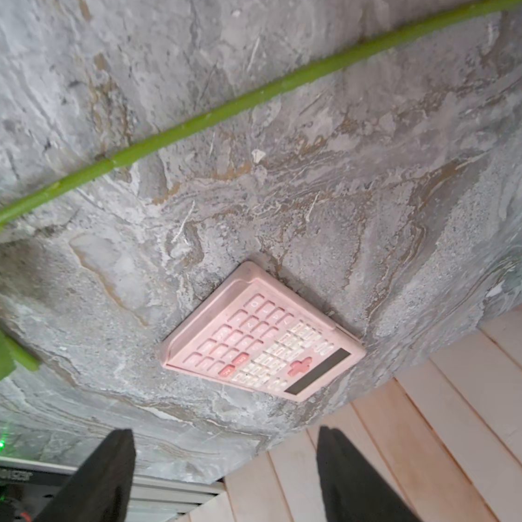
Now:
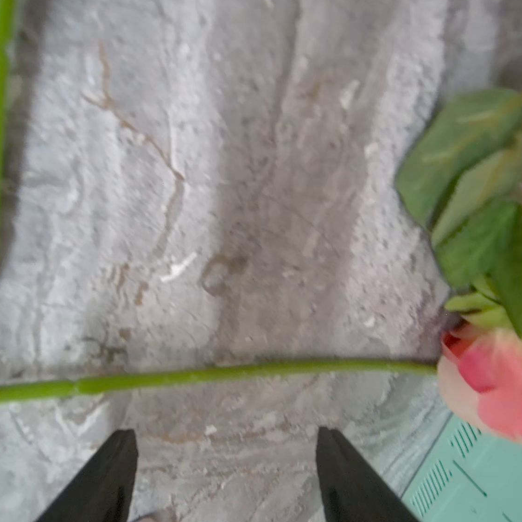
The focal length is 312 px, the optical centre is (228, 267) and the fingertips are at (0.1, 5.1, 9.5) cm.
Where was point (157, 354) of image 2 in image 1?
[148, 77]
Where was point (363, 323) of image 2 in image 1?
out of view
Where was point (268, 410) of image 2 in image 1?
[315, 110]
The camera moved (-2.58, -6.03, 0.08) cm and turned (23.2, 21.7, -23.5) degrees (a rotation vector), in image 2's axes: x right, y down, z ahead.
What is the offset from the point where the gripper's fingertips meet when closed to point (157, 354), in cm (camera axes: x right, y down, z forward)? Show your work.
Match in image 1: (148, 77)
Lens distortion: small, but non-square pixels can throw off triangulation
Estimated depth: about 11.0 cm
Right of the camera: about -2.5 cm
Down from the camera: about 2.9 cm
From the fingertips = (right, down, depth) - fingertips = (-2.5, 2.9, 11.0) - (0.1, 5.1, 9.5) = (-2.6, -2.2, 1.5) cm
Between the fingers? no
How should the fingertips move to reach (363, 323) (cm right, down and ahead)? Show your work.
Match in image 1: out of view, so can't triangulate
Estimated depth: about 14.7 cm
Right of the camera = (x - centre x) * depth / focal length = (363 - 228) * 14.7 / 312 = 6.4 cm
Down from the camera = (y - centre y) * depth / focal length = (323 - 267) * 14.7 / 312 = 2.6 cm
From the fingertips = (right, down, depth) - fingertips = (6.4, 2.6, 14.7) - (0.1, 5.1, 9.5) = (6.3, -2.5, 5.2) cm
Between the fingers? no
